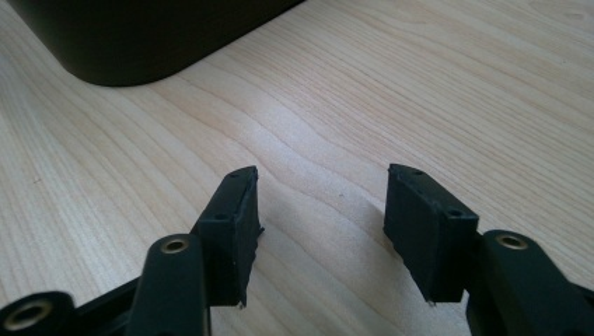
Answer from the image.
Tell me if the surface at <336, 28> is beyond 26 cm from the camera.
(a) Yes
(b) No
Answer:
b
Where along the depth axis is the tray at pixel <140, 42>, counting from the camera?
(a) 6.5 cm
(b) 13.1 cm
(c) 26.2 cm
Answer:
b
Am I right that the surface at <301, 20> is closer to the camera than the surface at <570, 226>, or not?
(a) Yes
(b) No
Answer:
b
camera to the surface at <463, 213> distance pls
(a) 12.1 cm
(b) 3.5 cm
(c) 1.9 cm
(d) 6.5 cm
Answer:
d
